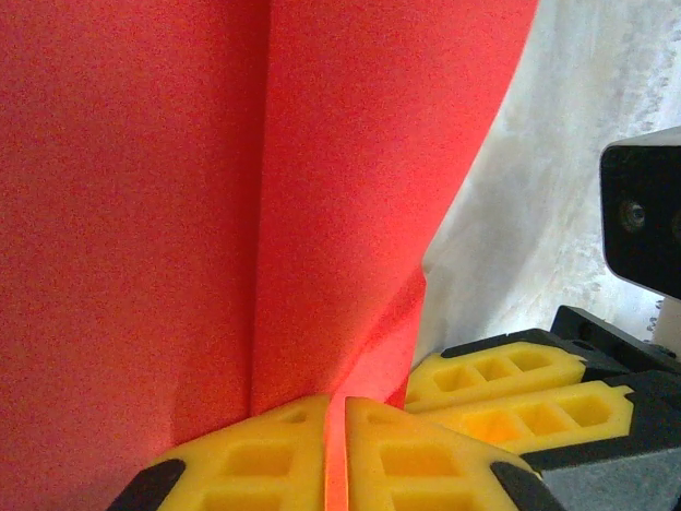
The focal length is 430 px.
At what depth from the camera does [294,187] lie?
0.071 metres

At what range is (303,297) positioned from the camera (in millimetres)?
79

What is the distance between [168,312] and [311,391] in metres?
0.039

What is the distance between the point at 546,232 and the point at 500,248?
56 mm

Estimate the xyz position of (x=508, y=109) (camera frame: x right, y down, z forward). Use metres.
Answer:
(0.051, -0.044, 0.131)

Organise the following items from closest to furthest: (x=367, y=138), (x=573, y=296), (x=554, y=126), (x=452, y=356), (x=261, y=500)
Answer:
1. (x=261, y=500)
2. (x=367, y=138)
3. (x=452, y=356)
4. (x=554, y=126)
5. (x=573, y=296)

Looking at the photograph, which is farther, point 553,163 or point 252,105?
point 553,163

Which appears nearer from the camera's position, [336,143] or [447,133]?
[336,143]

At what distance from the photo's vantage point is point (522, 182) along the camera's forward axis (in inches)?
6.23

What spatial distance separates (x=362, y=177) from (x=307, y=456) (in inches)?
1.92

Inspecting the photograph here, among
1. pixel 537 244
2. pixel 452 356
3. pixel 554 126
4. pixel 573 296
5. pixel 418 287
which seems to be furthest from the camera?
pixel 573 296

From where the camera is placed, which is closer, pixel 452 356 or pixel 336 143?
pixel 336 143

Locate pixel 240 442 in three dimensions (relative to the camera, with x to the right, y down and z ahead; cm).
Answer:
(-1.6, 3.1, 7.0)

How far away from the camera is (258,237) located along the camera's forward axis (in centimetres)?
6.9

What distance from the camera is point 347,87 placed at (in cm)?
7.2

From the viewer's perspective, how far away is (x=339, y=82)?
71 millimetres

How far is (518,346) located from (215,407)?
9.7 cm

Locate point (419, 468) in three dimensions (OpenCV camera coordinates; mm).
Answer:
(13, 36, 71)

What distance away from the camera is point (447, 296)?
135mm

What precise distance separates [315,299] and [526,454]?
0.184 feet

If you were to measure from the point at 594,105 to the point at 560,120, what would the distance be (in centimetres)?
5.1

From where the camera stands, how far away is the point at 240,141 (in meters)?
0.062

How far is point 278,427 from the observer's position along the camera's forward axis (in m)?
0.074
